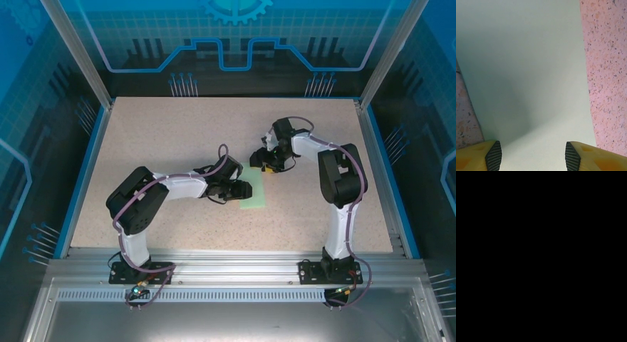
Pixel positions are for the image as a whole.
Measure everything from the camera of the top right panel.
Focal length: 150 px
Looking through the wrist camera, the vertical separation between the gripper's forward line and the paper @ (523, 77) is 1.5 inches up.
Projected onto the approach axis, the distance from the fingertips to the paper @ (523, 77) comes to 0.9 inches.
